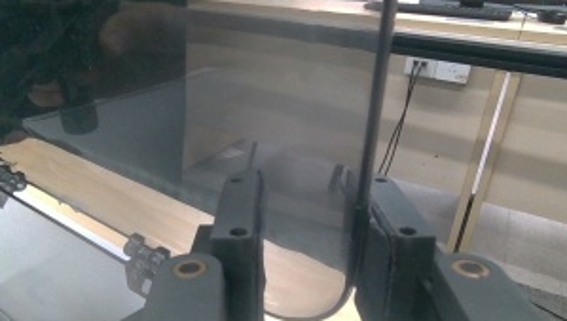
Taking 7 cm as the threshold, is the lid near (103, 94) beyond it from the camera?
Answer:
yes
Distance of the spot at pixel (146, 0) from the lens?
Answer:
10.5 cm
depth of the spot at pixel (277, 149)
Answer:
9.5 cm
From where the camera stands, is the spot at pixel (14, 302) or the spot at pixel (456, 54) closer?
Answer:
the spot at pixel (14, 302)
